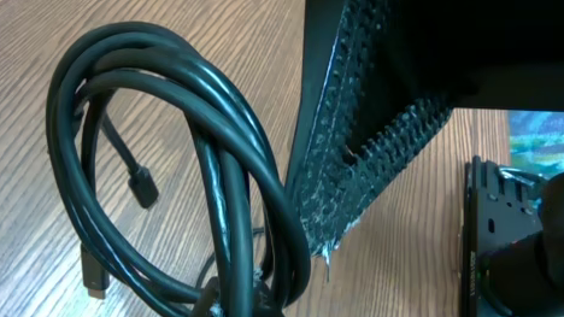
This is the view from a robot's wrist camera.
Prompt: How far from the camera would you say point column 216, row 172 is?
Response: 8.2 centimetres

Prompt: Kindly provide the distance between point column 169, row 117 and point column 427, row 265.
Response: 29.3 centimetres

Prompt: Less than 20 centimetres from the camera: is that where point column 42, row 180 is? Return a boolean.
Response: False

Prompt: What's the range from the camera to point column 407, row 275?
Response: 37.3 centimetres

